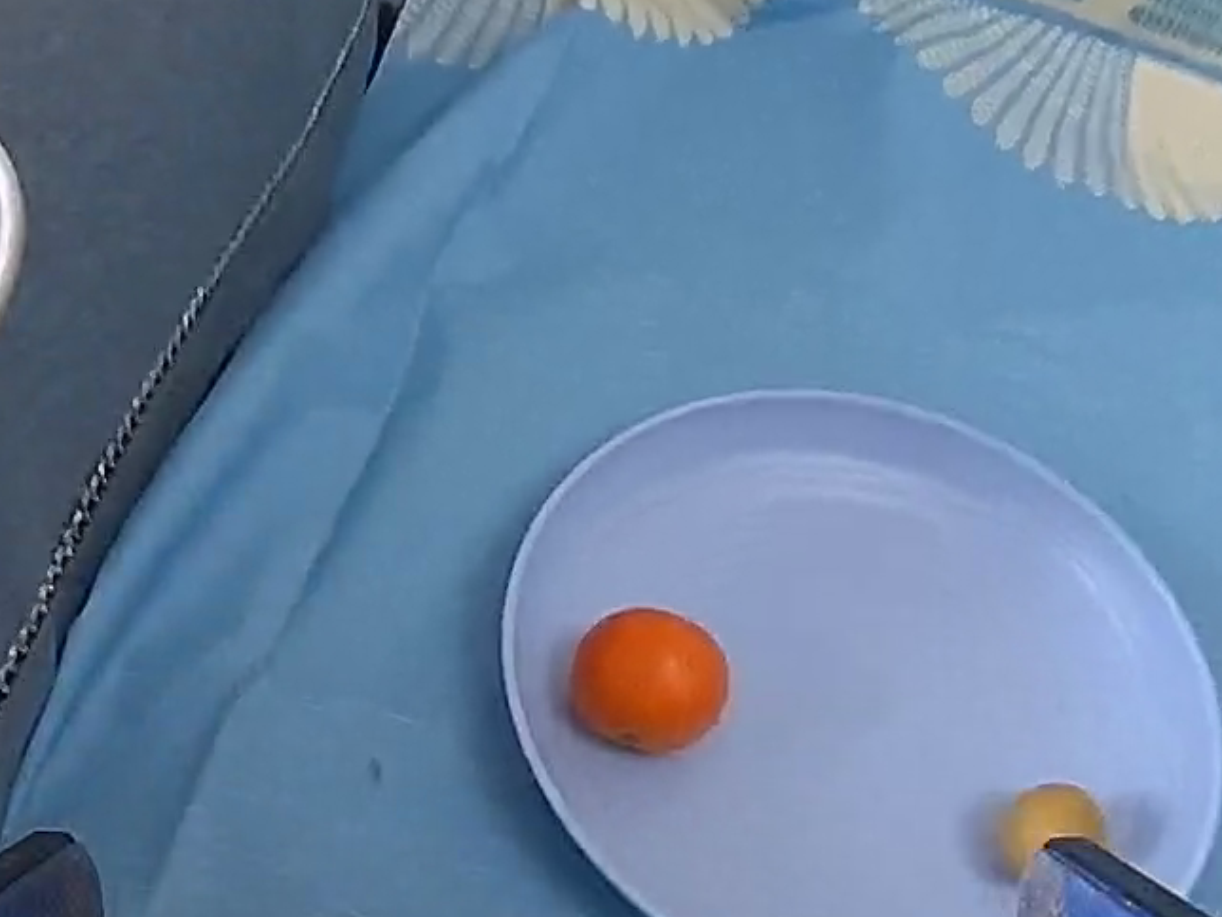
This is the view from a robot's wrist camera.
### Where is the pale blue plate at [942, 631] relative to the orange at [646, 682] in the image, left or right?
right

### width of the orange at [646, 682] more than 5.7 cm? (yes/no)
no

